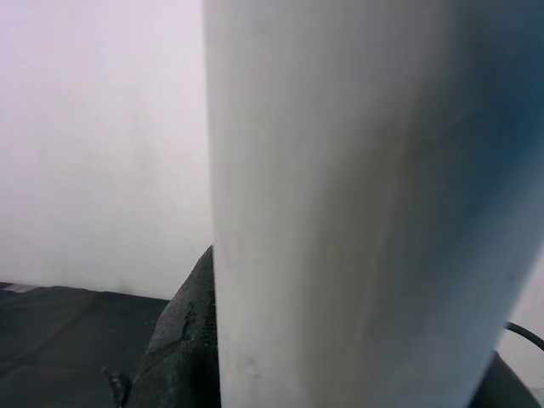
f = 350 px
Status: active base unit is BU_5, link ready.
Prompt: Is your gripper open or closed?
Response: I can't tell, because the large pale object in front of the camera blocks much of the view.

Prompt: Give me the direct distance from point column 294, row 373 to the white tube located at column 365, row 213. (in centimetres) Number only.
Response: 4.1

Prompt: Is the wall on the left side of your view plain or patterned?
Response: Plain

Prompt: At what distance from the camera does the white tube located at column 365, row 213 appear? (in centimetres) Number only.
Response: 8.8

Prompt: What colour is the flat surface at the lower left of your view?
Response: Black or very dark grey

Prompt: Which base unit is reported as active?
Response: The active base unit is BU_5.

